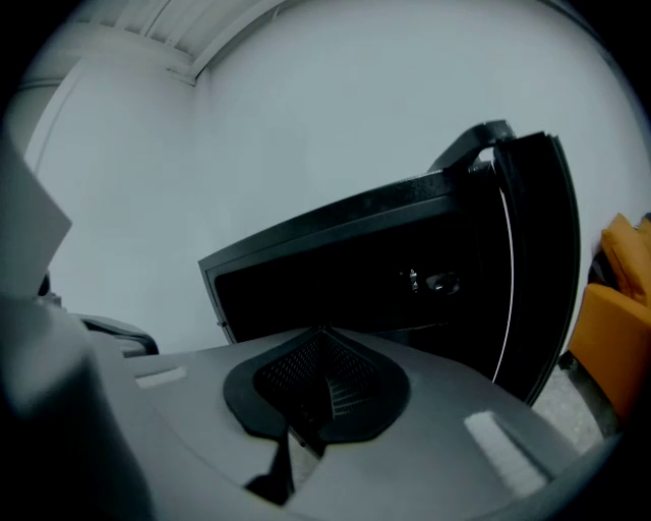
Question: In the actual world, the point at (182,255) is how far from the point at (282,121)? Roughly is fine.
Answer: 780 mm

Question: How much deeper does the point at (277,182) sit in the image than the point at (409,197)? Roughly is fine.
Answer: 459 mm

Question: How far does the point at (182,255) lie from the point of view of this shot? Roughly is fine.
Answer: 606 mm

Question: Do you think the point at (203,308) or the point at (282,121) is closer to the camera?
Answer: the point at (282,121)

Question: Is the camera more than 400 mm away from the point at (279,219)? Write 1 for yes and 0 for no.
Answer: 1

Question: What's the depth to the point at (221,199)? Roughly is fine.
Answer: 683 mm

